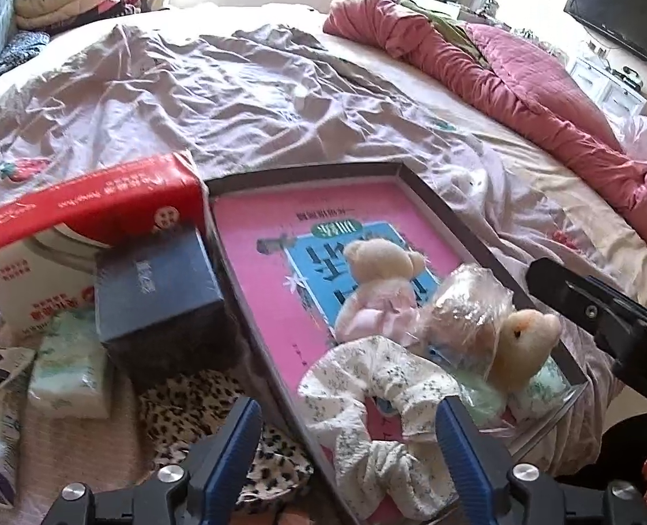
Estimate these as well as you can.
Question: How far does pixel <188, 65> lie from the point of view of this shot? Report lengths in centimeters.
Answer: 59.8 cm

Question: Could you check which is nearer to the camera, pixel <367, 437> or pixel <614, 252>?
Answer: pixel <367, 437>

Question: Which object lies further away from the lens, pixel <124, 207> or pixel <156, 312>?
Answer: pixel <124, 207>

Question: What's the distance from my viewpoint to pixel <178, 46>? Report lengths in centimeters.
Answer: 63.8 cm

Question: Give me the depth of pixel <590, 365>. Report lengths in centimeters.
Answer: 28.2 cm

